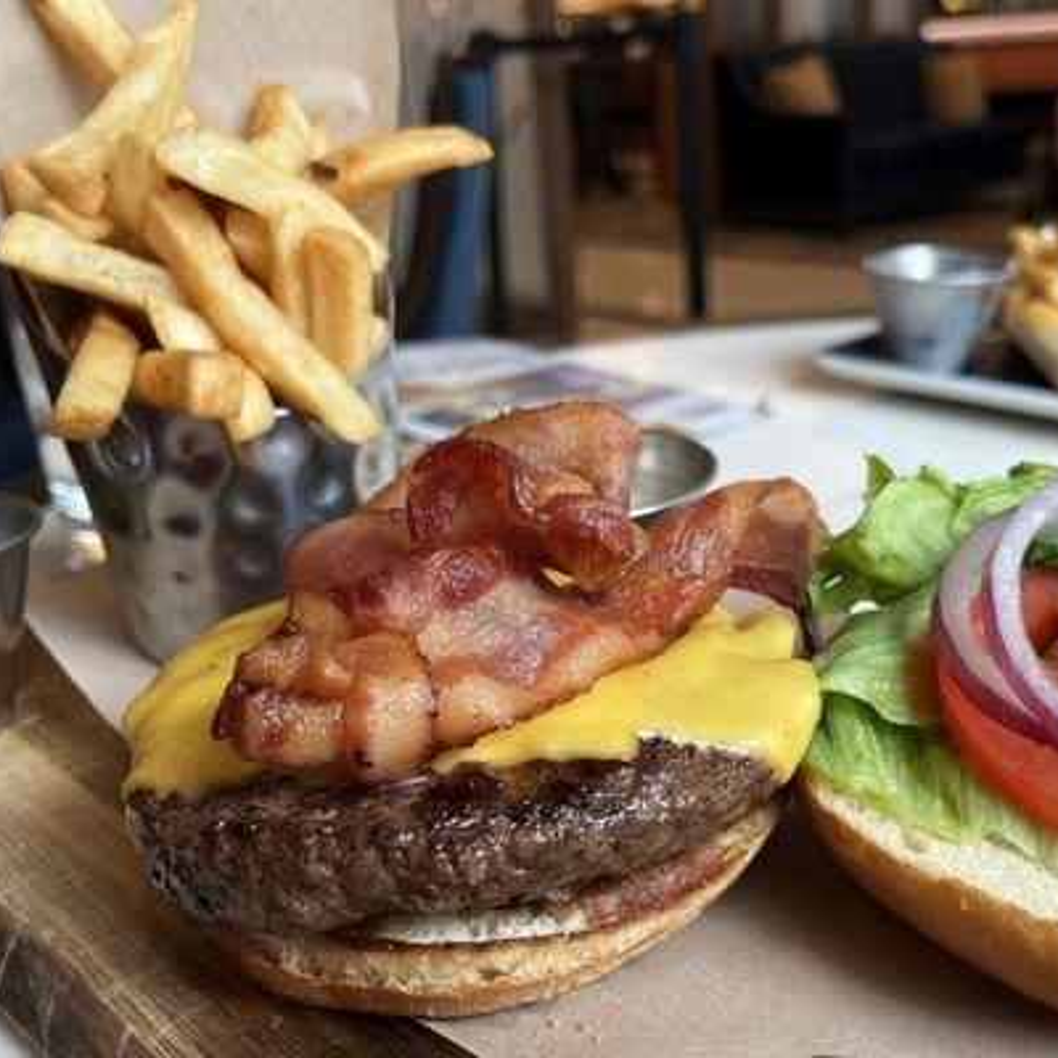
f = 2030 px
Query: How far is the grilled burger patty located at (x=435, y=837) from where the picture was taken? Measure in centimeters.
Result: about 31.2 centimeters
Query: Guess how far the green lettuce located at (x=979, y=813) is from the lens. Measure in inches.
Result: about 13.4 inches
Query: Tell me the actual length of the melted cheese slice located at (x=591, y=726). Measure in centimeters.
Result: about 11.6 centimeters
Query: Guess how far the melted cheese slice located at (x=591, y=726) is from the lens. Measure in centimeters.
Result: about 32.8 centimeters
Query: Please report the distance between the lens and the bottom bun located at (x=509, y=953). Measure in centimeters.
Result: about 32.6 centimeters
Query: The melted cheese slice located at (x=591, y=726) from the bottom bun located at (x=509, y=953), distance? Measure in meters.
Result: about 0.039 meters
